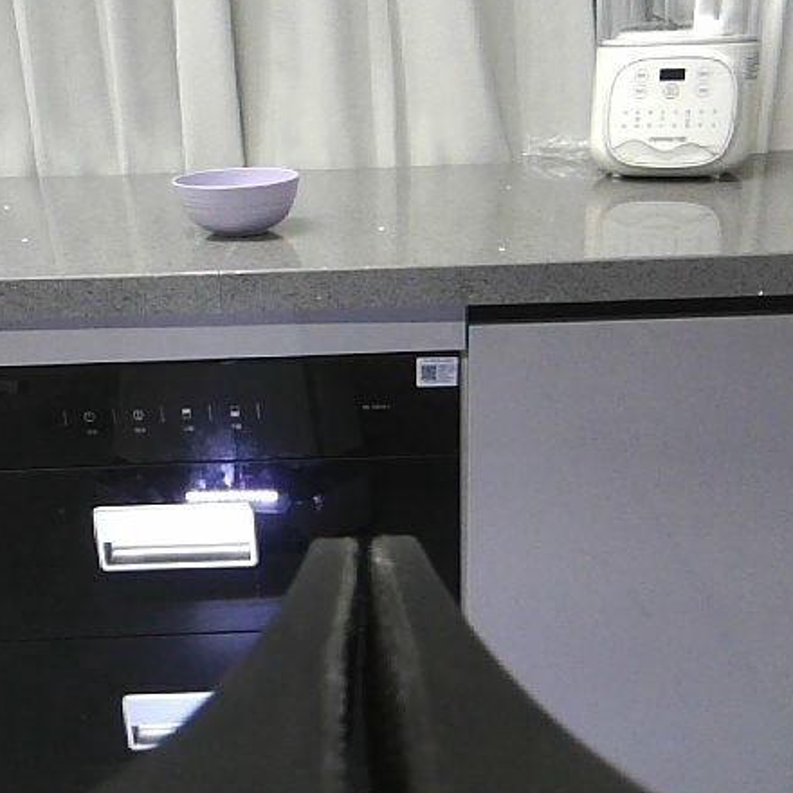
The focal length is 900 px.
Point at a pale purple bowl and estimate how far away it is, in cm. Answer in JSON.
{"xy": [236, 202], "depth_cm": 89.5}
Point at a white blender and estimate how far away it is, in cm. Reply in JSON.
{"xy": [678, 38], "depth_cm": 110.1}
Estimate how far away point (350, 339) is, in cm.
84.7
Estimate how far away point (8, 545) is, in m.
0.933
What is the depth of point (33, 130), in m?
1.392
